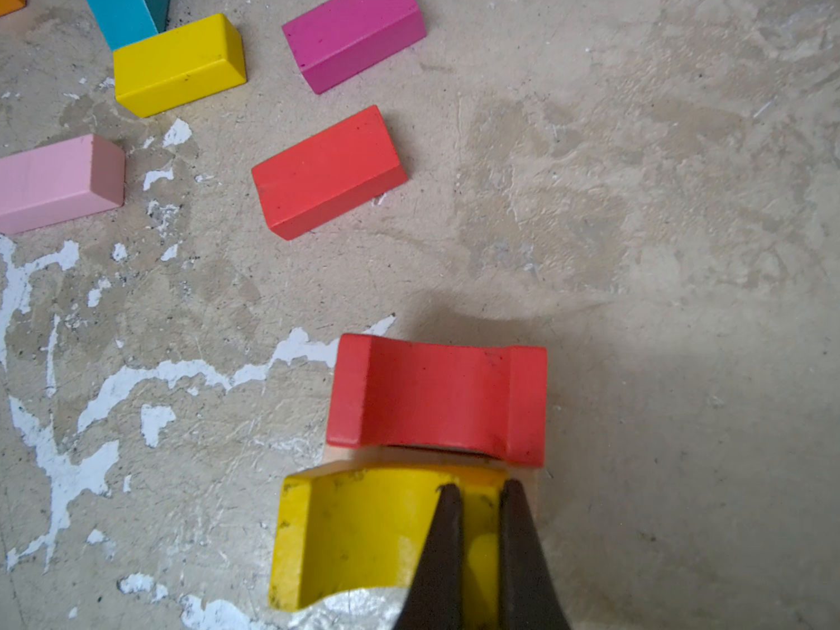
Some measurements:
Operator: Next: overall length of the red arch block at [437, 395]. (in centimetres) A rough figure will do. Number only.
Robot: 6
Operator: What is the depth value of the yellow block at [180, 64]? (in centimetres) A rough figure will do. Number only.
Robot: 18
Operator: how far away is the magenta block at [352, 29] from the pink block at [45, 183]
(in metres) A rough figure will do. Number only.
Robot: 0.15
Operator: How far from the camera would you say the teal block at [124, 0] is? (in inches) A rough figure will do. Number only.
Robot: 8
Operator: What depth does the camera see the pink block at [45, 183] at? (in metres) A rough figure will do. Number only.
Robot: 0.17
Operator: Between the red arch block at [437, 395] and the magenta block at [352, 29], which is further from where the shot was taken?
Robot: magenta block
